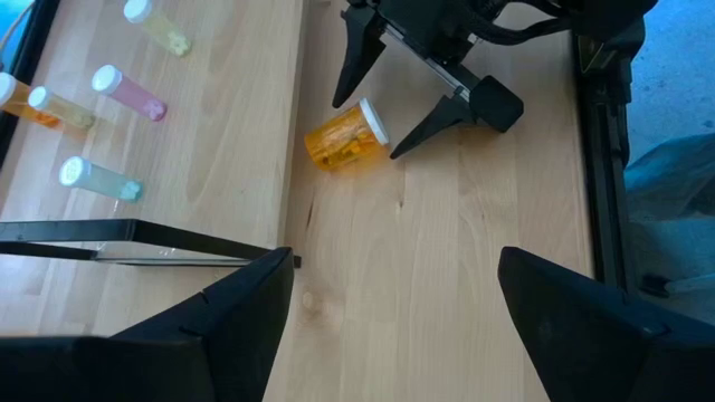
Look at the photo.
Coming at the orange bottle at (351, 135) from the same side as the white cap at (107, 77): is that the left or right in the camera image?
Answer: left
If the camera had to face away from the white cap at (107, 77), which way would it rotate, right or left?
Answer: right
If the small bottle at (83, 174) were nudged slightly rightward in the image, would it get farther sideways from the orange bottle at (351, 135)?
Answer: no
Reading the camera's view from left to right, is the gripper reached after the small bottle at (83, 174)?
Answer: yes
